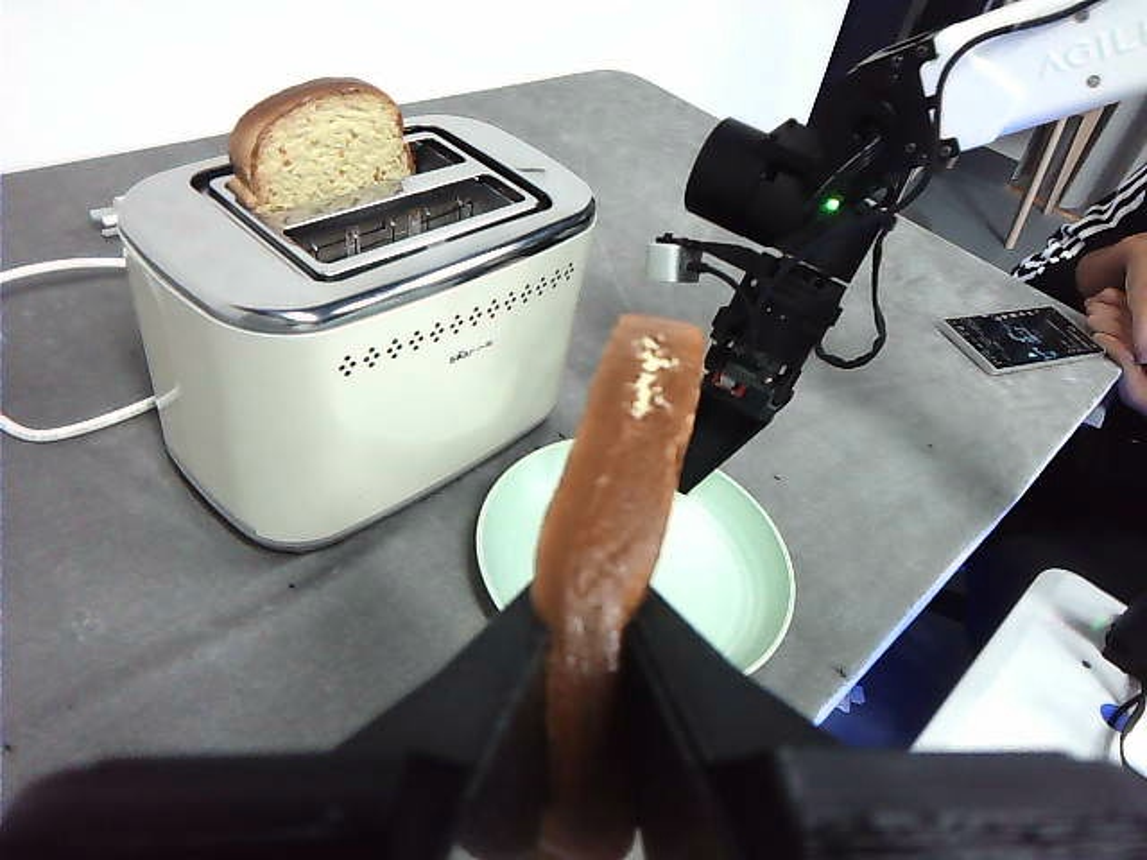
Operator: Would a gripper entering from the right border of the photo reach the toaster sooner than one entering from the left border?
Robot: No.
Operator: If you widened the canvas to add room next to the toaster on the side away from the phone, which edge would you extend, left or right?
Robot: Left.
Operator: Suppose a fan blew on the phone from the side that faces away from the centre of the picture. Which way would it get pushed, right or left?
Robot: Left.
